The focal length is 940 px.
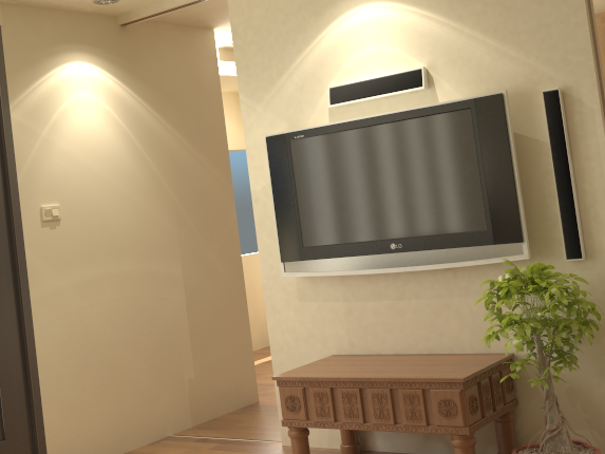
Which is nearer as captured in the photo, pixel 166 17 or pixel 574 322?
pixel 574 322

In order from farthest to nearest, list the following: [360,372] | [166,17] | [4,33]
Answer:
1. [166,17]
2. [4,33]
3. [360,372]

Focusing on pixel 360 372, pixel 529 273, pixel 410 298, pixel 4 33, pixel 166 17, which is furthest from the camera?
pixel 166 17

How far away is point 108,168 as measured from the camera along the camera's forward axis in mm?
5564

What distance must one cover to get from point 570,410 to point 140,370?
256 centimetres

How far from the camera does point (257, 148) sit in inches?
203

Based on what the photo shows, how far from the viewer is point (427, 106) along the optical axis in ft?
14.5

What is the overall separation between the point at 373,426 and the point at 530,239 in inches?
43.3

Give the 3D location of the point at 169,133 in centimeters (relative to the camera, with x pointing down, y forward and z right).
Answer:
(-61, 602, -86)

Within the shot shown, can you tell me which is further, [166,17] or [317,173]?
[166,17]

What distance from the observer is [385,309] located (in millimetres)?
4780

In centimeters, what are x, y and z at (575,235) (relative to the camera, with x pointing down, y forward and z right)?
(4, 414, 119)

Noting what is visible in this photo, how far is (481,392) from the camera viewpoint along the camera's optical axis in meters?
4.12

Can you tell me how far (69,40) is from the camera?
5391 mm

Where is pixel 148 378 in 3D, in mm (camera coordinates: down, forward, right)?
(908, 5698, -930)

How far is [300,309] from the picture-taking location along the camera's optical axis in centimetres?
509

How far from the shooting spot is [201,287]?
20.2ft

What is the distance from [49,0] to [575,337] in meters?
3.29

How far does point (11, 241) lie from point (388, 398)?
220 cm

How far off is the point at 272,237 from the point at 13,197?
4.64ft

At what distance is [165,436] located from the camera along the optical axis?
5.77 m

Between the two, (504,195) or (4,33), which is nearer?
(504,195)

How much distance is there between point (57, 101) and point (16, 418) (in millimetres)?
1750
